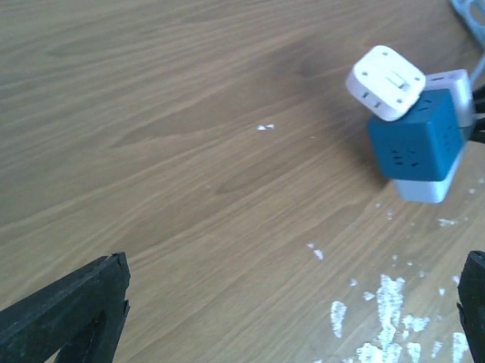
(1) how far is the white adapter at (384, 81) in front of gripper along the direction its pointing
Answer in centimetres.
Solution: ~21.4 cm
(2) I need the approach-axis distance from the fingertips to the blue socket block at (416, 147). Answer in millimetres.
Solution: ~193 mm
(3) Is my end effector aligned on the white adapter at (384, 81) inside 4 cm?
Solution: nope
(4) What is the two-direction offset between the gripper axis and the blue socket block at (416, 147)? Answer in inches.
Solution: right by 4.1 in; down by 2.1 in
